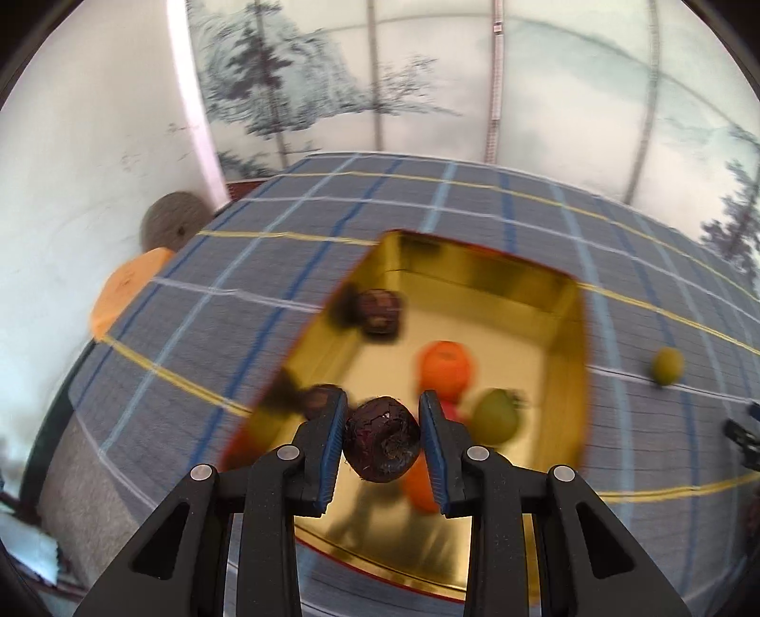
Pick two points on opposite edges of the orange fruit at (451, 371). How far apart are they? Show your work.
Actual size ~ 3.4 cm
Endpoints: (419, 371), (472, 371)
Apparent size = 472 - 419 = 53 px
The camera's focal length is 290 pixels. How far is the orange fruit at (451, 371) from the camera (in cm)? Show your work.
Distance from the camera = focal length * actual size / apparent size = 290 * 3.4 / 53 = 18.6 cm
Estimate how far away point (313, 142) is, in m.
1.107
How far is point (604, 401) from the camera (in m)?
0.176
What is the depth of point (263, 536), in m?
0.044
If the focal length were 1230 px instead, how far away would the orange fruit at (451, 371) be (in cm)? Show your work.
Distance from the camera = focal length * actual size / apparent size = 1230 * 3.4 / 53 = 78.9 cm
